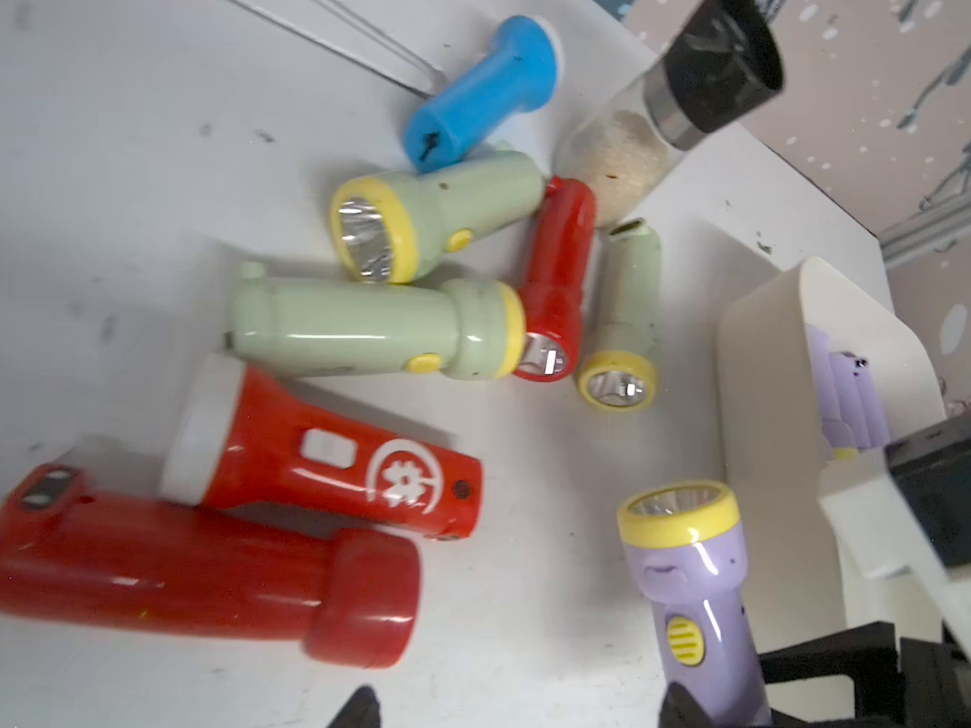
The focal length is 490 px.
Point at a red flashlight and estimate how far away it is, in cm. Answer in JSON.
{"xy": [552, 295], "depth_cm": 25.5}
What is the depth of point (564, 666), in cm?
25.6
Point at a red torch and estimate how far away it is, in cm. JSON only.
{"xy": [259, 447], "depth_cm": 15.9}
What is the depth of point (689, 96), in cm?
26.3
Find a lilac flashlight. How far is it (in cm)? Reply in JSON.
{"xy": [678, 524], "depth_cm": 17.4}
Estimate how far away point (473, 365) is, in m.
0.225
